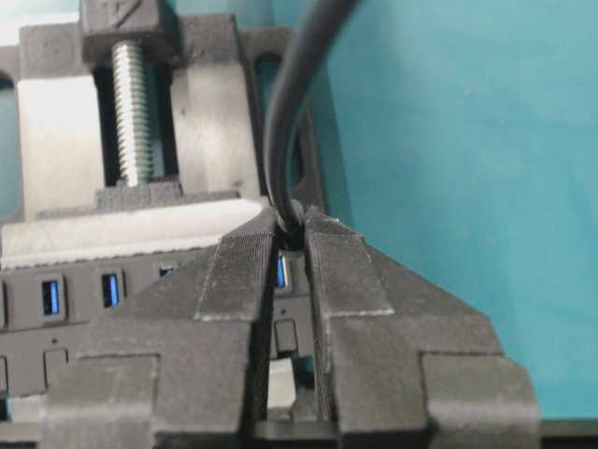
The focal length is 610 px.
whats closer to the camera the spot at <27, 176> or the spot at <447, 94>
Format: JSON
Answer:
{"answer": "spot at <27, 176>"}
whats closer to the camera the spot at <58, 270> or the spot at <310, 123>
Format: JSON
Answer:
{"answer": "spot at <58, 270>"}
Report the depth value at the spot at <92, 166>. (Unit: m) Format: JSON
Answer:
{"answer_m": 0.253}
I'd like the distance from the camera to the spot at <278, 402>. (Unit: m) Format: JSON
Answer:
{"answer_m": 0.225}
